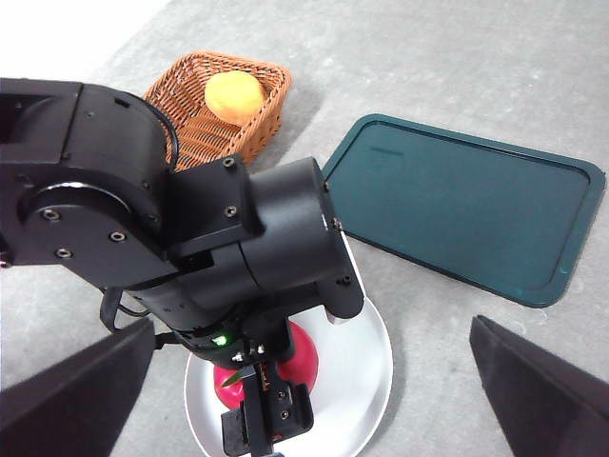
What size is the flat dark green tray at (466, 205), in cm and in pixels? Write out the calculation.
Real size ~ 26.8 cm
Opposite edges: (335, 150), (583, 244)
Apparent size = sqrt((583 - 335)**2 + (244 - 150)**2) = 265 px
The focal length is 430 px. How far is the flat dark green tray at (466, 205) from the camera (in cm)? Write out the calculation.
Distance = focal length * real size / apparent size = 430 * 26.8 / 265 = 43.5 cm
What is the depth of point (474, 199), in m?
0.429
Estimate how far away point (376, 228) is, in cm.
43.8
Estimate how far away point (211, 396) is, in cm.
38.0
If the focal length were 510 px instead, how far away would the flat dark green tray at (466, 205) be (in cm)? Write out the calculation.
Distance = focal length * real size / apparent size = 510 * 26.8 / 265 = 51.6 cm
